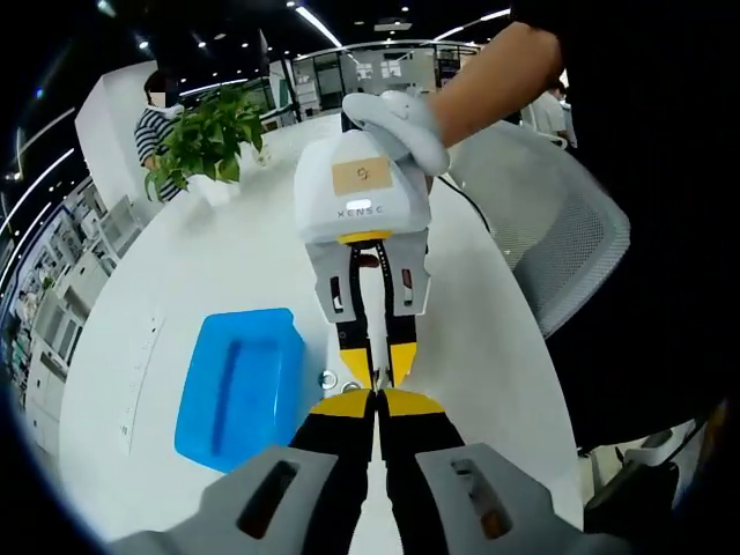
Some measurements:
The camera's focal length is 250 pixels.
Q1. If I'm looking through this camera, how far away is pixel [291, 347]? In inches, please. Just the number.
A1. 8.8

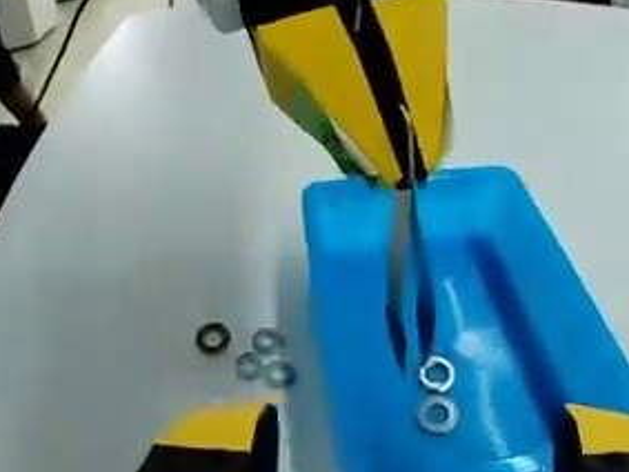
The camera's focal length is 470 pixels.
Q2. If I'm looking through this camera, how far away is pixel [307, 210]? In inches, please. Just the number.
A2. 9.5

